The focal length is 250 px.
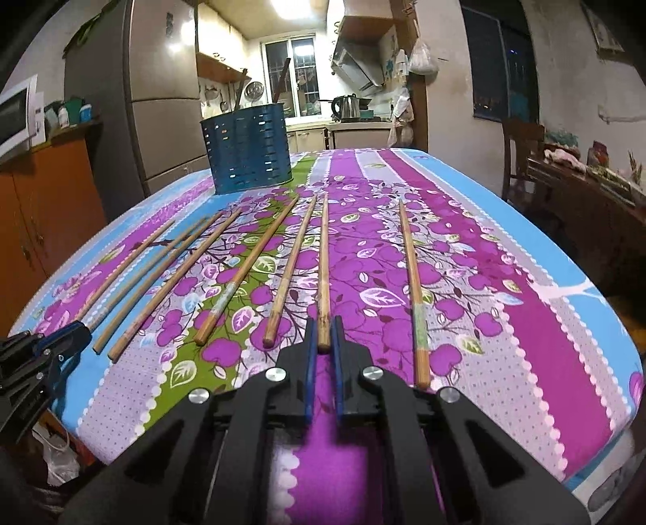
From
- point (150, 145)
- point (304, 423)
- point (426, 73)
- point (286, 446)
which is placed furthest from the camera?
point (426, 73)

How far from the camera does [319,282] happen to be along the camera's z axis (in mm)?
170

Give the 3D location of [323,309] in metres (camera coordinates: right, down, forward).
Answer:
(-0.001, 0.025, 0.146)

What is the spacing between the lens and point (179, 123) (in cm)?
91.6

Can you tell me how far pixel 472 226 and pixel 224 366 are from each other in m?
0.254

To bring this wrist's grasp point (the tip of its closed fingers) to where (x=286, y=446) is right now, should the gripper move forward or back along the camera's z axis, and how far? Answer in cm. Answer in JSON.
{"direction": "back", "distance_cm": 4.6}

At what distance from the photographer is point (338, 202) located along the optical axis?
0.987 ft

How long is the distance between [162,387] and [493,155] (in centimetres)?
199.1

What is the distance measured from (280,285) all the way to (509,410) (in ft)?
0.515

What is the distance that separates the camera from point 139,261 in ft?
0.768

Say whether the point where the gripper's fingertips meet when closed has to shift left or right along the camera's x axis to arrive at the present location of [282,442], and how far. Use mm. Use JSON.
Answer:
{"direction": "left", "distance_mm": 19}

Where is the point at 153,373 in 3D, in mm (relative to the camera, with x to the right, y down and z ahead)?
(-103, 64, 113)

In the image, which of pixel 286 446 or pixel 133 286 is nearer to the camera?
pixel 286 446

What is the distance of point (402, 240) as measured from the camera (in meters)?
0.209

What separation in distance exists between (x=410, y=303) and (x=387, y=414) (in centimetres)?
10.0

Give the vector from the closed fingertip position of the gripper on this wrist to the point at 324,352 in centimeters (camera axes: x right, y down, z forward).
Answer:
(-0.1, 0.8, -0.7)

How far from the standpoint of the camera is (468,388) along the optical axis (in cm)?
9.3

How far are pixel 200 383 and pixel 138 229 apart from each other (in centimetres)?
36.2

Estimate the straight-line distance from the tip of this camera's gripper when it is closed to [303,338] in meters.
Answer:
0.014

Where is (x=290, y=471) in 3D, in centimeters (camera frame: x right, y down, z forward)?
(-1.4, 8.1, 7.3)

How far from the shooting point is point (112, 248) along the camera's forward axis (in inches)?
11.23

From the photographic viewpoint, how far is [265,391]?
0.215ft

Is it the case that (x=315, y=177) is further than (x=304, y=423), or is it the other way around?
(x=315, y=177)

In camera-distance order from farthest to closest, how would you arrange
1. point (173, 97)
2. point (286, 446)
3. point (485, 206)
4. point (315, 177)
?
1. point (173, 97)
2. point (315, 177)
3. point (485, 206)
4. point (286, 446)

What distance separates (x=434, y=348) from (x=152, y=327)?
0.186 meters

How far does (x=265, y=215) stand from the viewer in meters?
0.289

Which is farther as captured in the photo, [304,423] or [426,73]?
[426,73]
